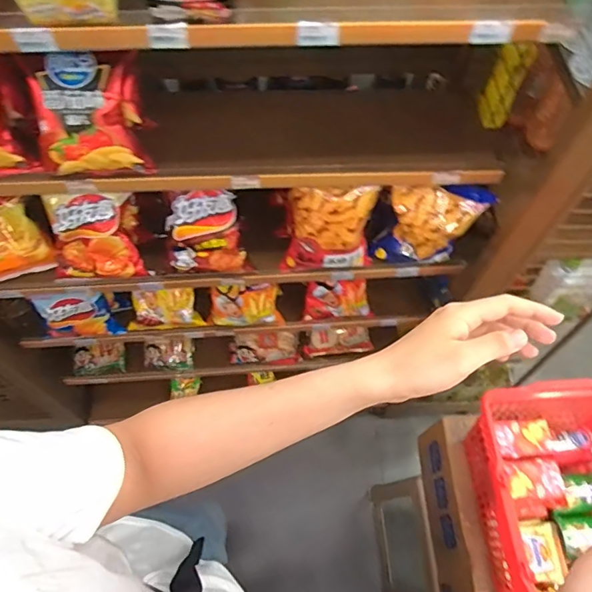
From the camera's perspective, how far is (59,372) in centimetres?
125.6

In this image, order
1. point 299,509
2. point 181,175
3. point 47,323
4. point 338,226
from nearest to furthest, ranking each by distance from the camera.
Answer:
point 181,175 → point 338,226 → point 47,323 → point 299,509

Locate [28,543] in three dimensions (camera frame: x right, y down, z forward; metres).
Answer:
(-0.158, 0.146, 0.296)

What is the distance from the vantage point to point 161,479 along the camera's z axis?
438 millimetres

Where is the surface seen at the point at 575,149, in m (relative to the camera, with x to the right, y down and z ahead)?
(0.333, -0.174, 0.598)

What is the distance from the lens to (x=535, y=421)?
860mm

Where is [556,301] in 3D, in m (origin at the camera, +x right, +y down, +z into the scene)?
(0.508, 0.011, 0.979)

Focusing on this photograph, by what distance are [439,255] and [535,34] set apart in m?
0.391

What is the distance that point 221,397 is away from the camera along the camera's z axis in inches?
17.67

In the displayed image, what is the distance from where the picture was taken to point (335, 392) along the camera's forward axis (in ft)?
1.386

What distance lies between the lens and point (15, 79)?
700 mm

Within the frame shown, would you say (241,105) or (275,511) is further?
(275,511)

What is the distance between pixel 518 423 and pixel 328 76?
73.9 centimetres

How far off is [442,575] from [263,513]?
787 millimetres

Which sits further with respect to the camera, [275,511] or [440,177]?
[275,511]

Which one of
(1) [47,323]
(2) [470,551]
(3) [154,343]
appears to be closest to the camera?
(2) [470,551]

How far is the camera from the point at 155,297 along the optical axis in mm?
1071

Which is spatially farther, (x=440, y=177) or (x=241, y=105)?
(x=241, y=105)

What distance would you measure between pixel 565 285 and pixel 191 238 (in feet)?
2.179

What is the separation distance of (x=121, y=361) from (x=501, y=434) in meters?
0.930

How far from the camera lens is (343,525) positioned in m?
1.600

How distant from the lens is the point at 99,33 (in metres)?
0.569

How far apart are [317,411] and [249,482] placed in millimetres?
1411
